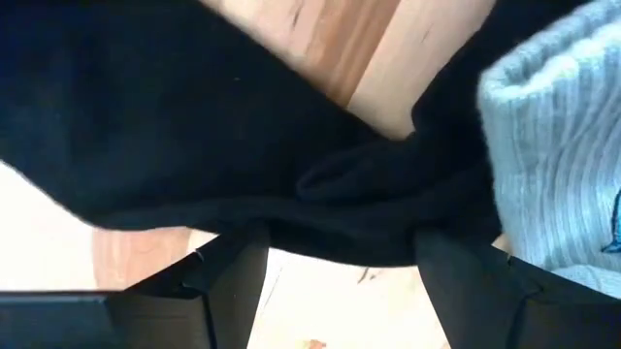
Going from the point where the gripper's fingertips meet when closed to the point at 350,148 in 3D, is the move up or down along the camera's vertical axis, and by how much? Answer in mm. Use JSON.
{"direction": "up", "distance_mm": 28}

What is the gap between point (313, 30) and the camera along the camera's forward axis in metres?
0.089

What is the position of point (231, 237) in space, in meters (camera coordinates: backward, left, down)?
(-0.083, 0.021, 0.016)

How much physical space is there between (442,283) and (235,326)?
0.182 feet

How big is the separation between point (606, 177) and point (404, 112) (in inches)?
2.29

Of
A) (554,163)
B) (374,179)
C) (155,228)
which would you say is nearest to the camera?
(554,163)

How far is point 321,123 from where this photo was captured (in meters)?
0.099

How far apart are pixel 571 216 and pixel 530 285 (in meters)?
0.046

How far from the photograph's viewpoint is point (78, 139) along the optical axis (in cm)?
10.7

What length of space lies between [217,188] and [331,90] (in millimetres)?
52

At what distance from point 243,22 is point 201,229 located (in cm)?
7.5

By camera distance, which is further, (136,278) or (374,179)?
(136,278)

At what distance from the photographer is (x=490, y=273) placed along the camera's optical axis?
0.217 ft

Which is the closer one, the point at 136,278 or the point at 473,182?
the point at 473,182

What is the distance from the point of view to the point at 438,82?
87mm

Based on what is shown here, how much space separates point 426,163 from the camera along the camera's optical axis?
95mm

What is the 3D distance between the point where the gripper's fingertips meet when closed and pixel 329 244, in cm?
1.0

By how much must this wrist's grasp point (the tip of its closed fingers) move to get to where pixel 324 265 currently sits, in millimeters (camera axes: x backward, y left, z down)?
(-20, 5, 17)

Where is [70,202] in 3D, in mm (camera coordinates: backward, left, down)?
(-116, 90, 9)

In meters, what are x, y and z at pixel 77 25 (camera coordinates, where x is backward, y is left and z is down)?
(-0.093, 0.070, -0.045)

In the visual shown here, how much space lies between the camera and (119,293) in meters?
0.036

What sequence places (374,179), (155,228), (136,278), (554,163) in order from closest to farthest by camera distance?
(554,163) → (374,179) → (155,228) → (136,278)

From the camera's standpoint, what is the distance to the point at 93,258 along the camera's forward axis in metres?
0.145

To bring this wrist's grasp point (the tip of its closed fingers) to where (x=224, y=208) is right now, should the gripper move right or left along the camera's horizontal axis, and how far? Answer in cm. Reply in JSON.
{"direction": "left", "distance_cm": 4.1}

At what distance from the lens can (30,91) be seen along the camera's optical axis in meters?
0.101
